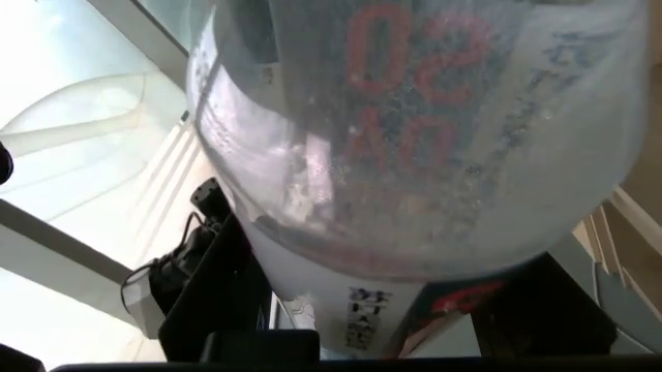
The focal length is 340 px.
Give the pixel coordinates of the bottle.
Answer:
[415,155]

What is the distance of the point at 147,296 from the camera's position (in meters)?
0.59

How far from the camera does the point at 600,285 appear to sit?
93.9 centimetres
